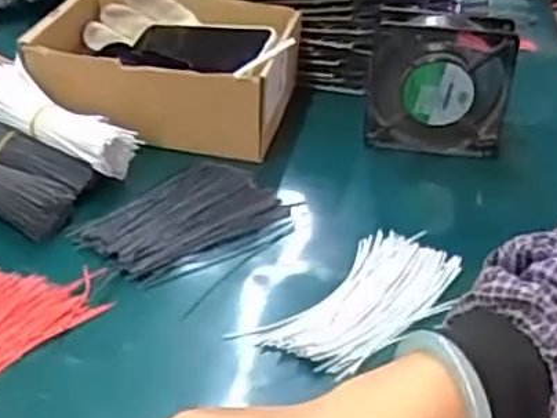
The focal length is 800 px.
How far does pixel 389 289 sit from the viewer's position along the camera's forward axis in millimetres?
539

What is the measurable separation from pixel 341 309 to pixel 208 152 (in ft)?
0.772

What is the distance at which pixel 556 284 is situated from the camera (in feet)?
1.240

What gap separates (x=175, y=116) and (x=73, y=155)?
91 millimetres

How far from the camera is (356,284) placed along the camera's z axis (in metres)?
0.547

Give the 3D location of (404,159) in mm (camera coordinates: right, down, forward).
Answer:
(115, -45, 726)

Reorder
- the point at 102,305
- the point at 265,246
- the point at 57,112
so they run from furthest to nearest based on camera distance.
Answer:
the point at 57,112 → the point at 265,246 → the point at 102,305

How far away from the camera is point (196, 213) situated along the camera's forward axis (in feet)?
2.014

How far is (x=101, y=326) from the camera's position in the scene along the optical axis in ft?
1.686

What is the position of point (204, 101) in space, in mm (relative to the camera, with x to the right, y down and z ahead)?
(-61, -89, 655)

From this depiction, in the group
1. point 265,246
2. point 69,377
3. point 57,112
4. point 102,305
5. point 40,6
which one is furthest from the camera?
point 40,6

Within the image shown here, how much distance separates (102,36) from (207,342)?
40.6 centimetres

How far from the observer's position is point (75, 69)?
26.15 inches

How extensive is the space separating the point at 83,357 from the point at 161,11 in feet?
1.404

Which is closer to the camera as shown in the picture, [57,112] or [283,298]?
[283,298]

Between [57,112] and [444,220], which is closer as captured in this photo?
[57,112]

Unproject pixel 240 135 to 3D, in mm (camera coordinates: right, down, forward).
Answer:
(-33, -63, 685)

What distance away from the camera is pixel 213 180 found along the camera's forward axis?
2.172 feet

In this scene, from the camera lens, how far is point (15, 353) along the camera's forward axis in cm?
48.2

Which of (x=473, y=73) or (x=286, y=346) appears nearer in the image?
(x=286, y=346)

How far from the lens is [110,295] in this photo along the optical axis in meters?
0.535

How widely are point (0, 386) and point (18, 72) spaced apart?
325mm

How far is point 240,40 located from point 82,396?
15.40 inches
